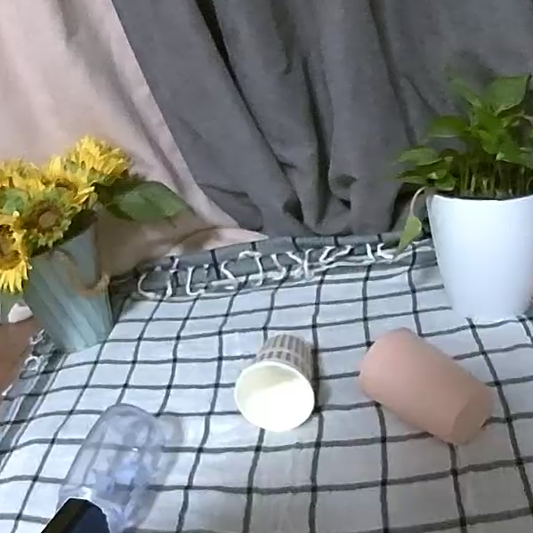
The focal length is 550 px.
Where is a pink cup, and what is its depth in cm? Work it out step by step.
Location: (407, 374)
Endpoints: (368, 350), (482, 426)
Apparent size = sqrt((482 - 368)^2 + (426 - 350)^2) = 137 px
Real size: about 12.0 cm
Depth = focal length * real size / apparent size = 550 * 12.0 / 137 = 48.2 cm
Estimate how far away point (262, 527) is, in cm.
41.5
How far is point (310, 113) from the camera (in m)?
0.677
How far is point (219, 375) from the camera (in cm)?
60.5
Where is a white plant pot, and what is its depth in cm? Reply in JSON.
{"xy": [486, 242], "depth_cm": 55.0}
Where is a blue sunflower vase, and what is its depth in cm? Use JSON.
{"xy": [66, 290], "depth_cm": 64.7}
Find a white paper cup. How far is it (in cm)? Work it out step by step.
Location: (273, 391)
Endpoints: (235, 385), (312, 381)
Apparent size = sqrt((312 - 235)^2 + (385 - 381)^2) = 77 px
Real size: about 7.1 cm
Depth = focal length * real size / apparent size = 550 * 7.1 / 77 = 50.7 cm
